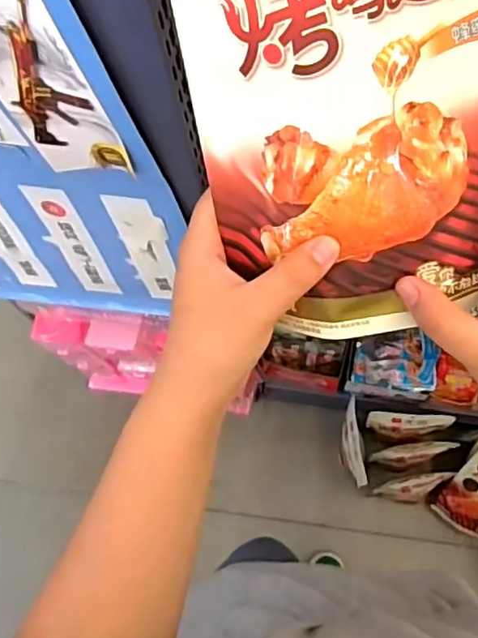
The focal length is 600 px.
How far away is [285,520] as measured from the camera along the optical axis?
132.9cm

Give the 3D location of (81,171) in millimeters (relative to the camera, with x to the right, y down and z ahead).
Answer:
(-141, -138, 551)

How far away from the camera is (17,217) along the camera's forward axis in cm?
67.0

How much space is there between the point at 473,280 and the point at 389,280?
5.3cm

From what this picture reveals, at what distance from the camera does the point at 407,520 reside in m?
1.267

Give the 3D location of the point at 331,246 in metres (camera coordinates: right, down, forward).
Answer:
(0.048, -0.038, 0.297)

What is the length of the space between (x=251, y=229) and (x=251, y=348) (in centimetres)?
6.4

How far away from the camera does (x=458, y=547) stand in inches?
48.55

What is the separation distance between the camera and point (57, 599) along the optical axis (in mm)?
341

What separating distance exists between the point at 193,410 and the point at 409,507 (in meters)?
1.081

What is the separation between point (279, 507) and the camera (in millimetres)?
1342

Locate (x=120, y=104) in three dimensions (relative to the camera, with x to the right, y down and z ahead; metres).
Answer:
(-0.086, -0.161, 0.438)

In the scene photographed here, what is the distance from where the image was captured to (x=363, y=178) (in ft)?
0.918

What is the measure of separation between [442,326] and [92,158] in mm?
350

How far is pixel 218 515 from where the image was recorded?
136.6 centimetres

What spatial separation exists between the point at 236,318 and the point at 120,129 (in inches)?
9.34

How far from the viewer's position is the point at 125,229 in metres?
0.630
